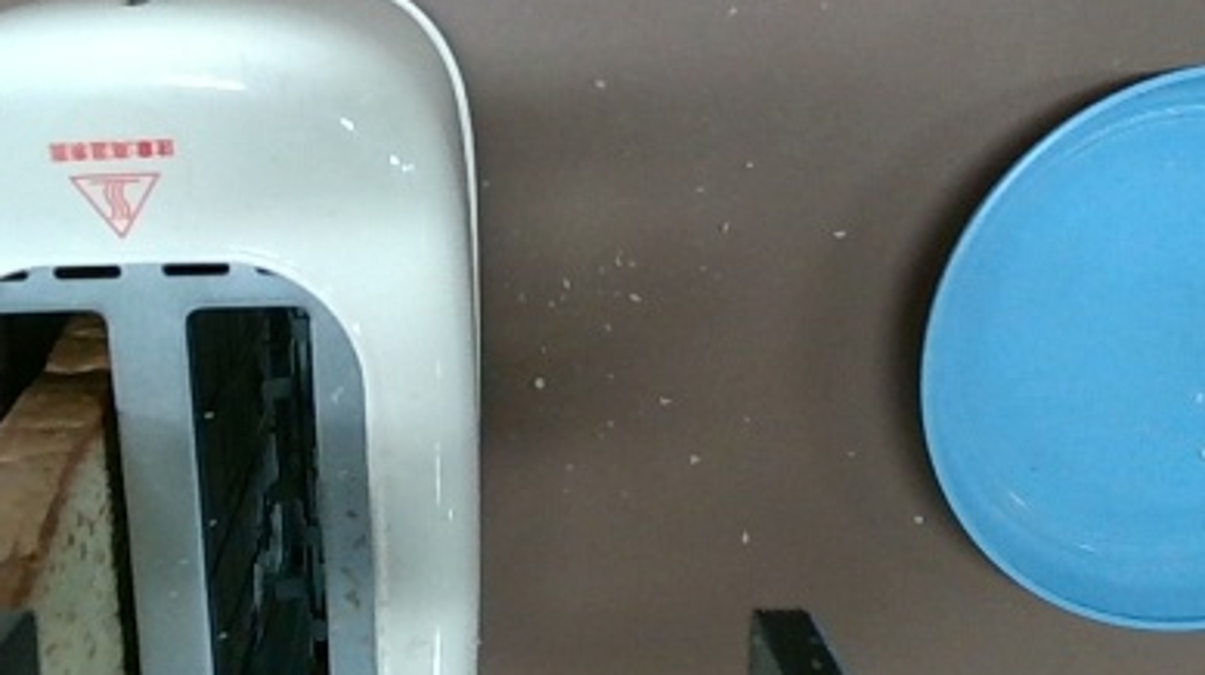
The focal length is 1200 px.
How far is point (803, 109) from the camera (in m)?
0.40
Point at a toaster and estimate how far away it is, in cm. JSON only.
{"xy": [205, 153], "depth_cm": 23.3}
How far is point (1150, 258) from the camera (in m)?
0.41
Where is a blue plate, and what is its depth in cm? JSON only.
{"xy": [1191, 376], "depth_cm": 41.7}
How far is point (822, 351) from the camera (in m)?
0.42
